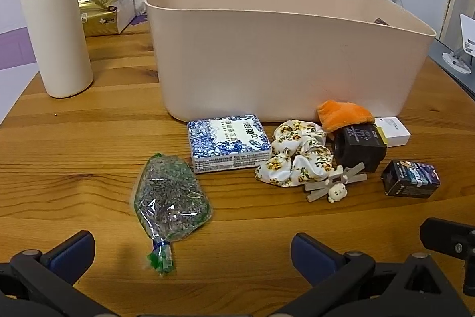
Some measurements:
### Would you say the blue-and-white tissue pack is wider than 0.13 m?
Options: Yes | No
No

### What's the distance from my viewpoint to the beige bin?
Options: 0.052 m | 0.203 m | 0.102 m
0.203 m

